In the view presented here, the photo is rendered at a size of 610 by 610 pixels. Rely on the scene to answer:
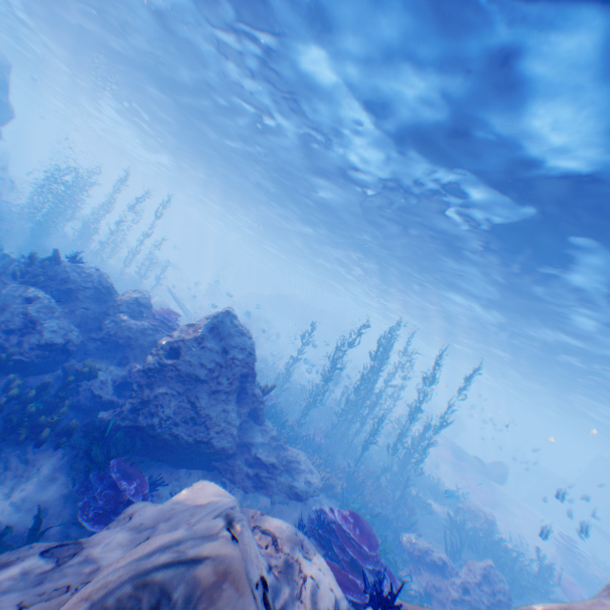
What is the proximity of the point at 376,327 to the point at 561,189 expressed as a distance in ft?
180

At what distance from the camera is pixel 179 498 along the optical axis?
4.78m

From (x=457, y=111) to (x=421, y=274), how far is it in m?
13.6

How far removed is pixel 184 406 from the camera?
24.5 ft

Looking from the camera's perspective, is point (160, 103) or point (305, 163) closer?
point (305, 163)

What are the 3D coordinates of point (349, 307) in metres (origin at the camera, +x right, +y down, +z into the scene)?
(8.36, 0.45, 57.53)

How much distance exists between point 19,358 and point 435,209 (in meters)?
14.9

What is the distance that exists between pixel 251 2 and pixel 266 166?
10.2 meters

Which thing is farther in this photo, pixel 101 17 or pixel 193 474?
pixel 101 17

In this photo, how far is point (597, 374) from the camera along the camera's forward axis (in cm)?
1998

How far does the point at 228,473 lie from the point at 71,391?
4.59 metres

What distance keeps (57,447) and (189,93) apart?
56.1 feet

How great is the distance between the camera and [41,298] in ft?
27.0

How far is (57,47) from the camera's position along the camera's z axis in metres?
20.4

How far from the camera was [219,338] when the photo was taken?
8320 millimetres

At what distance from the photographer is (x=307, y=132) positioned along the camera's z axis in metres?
13.3

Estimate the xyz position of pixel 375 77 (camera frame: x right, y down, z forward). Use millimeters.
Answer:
(2047, -6644, 8914)

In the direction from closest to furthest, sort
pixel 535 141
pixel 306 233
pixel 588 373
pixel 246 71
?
pixel 535 141 < pixel 246 71 < pixel 588 373 < pixel 306 233

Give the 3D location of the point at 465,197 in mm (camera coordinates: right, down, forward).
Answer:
(6043, -4035, 11477)

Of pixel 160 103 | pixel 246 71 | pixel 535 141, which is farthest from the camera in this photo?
pixel 160 103

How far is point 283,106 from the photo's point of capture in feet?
41.2

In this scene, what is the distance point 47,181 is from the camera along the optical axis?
2241cm

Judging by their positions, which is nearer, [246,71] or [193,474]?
[193,474]
